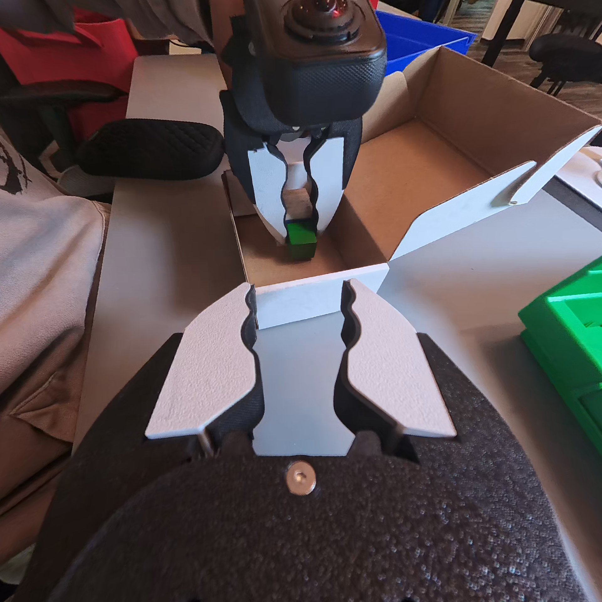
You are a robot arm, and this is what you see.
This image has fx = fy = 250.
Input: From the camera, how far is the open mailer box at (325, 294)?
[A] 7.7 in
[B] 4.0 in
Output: [A] 7.7 in
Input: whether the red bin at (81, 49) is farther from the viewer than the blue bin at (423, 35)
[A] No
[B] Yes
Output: [B] Yes
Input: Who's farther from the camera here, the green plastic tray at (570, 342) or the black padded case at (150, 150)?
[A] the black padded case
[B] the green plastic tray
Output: [A] the black padded case
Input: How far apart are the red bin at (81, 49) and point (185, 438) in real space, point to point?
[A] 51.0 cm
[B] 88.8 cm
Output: [B] 88.8 cm
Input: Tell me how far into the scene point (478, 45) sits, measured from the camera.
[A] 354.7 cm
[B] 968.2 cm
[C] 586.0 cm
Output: [A] 354.7 cm
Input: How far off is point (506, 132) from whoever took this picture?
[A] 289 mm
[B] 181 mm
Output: [B] 181 mm
